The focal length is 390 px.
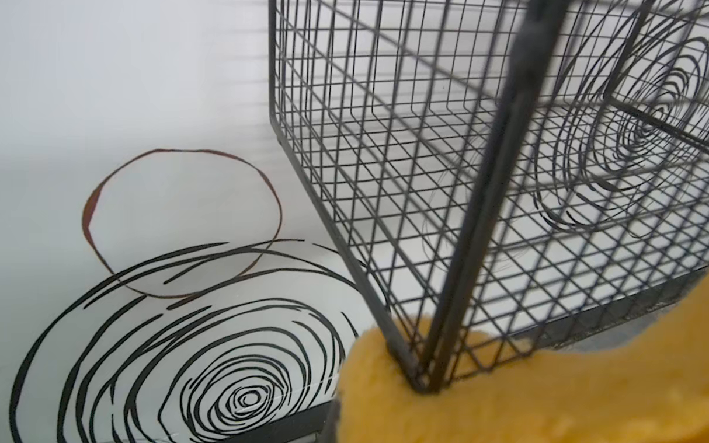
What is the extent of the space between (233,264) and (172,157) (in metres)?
0.095

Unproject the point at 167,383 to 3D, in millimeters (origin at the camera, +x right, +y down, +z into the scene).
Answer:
(-153, 123, 335)

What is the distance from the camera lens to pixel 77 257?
24.8cm

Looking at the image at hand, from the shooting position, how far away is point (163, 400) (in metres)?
0.341

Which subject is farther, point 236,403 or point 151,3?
point 236,403

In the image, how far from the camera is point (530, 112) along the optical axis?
0.054 meters

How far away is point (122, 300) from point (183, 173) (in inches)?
4.01

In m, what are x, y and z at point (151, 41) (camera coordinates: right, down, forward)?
(-0.103, -0.086, 0.194)

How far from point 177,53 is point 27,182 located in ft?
0.342

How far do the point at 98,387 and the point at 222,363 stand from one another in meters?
0.089

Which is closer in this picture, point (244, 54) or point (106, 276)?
point (244, 54)

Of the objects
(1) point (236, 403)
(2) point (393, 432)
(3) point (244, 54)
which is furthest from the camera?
(1) point (236, 403)

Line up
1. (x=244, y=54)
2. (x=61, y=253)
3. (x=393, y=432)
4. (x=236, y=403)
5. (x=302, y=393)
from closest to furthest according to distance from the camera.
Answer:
1. (x=393, y=432)
2. (x=244, y=54)
3. (x=61, y=253)
4. (x=236, y=403)
5. (x=302, y=393)

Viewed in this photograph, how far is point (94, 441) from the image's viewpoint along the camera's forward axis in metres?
0.333

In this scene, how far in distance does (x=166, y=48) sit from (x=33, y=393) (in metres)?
0.251

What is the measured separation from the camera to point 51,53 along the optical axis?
182mm

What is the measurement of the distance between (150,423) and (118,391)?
0.158 feet

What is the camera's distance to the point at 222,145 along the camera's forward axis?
0.243 meters

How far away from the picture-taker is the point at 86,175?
22.2cm

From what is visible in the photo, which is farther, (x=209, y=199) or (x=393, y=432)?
(x=209, y=199)

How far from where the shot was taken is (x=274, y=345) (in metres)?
0.363

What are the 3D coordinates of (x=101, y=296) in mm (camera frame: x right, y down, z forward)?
(-169, 46, 270)

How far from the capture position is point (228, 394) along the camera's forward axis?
37.0 centimetres
